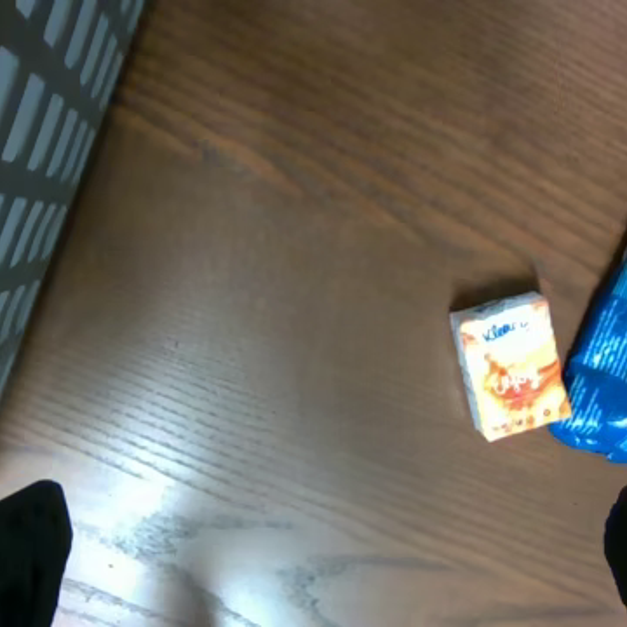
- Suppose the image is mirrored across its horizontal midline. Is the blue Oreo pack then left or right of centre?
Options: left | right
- right
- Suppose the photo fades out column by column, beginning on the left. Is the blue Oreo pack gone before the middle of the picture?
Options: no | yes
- no
